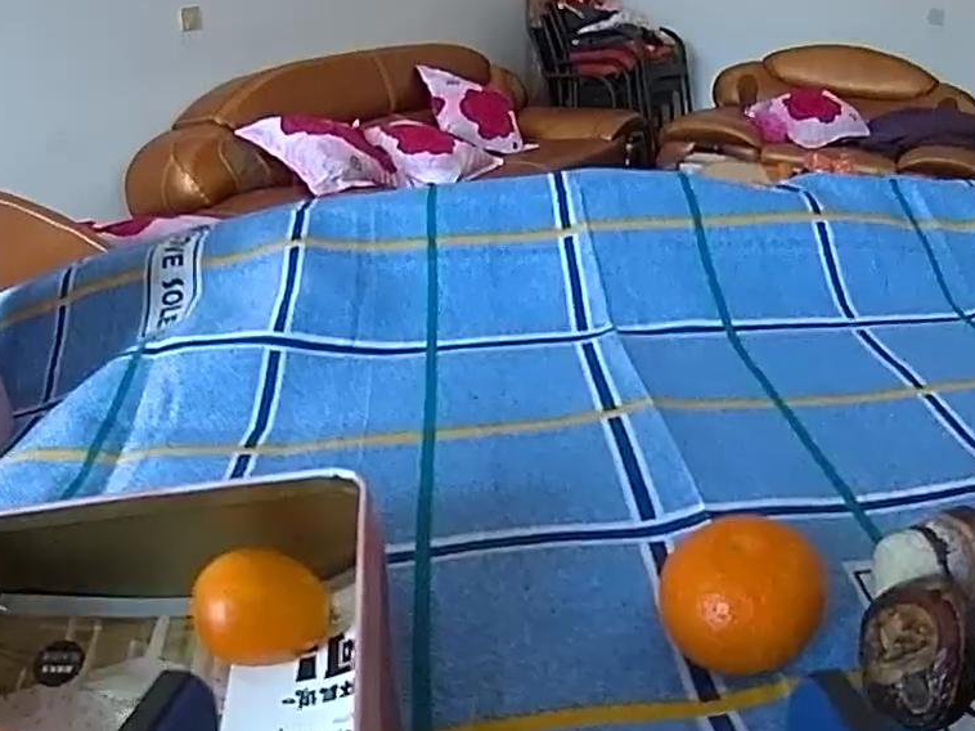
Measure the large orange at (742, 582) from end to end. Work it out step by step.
Actual span ≈ 4.3 cm
Endpoints: (742, 516), (742, 675)
Span in pixels = 675 - 516 = 159 px
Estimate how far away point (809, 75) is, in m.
3.25
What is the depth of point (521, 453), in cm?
30.9
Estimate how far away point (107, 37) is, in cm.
201.7
